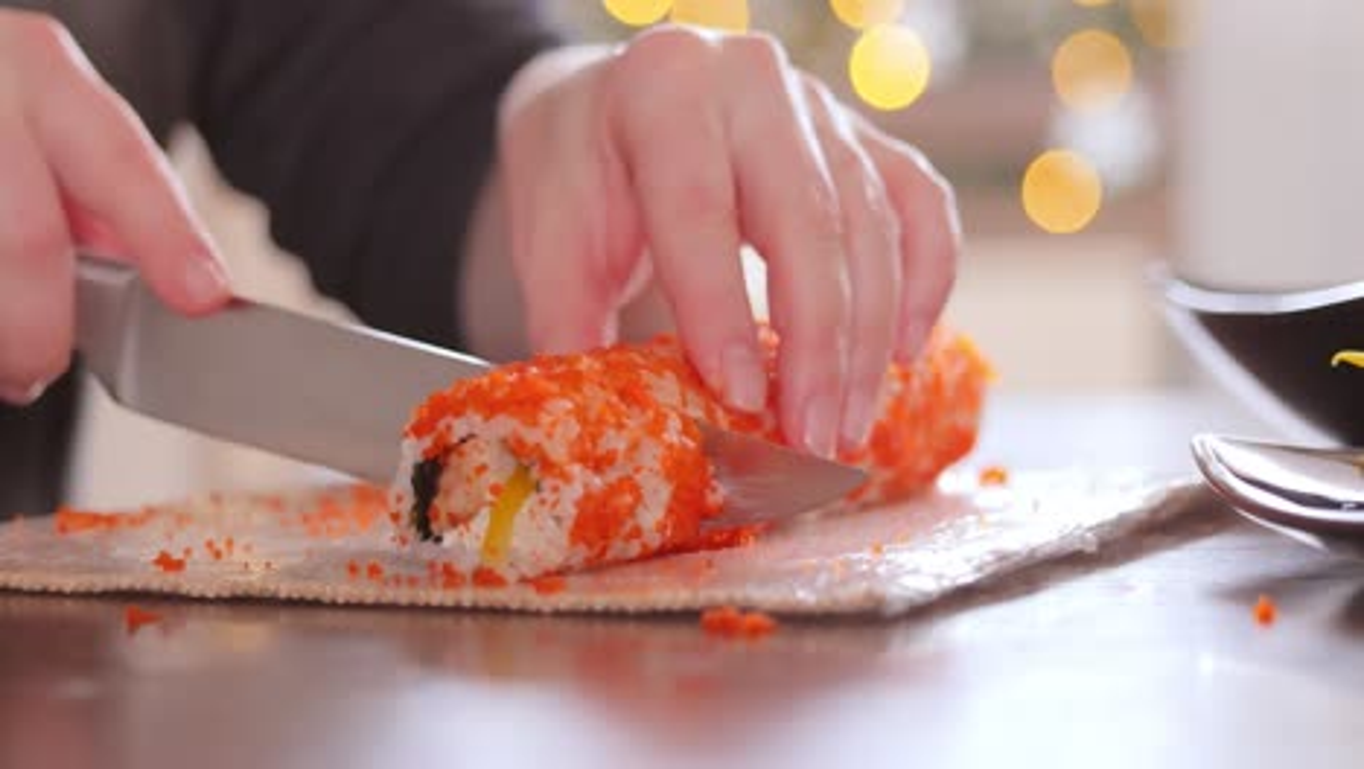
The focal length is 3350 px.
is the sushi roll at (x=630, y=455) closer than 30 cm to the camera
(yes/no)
No.
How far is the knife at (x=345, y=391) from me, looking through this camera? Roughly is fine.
80 cm.
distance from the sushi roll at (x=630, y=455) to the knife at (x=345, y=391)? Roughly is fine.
11 cm.
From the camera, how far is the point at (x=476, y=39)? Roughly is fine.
109 cm.
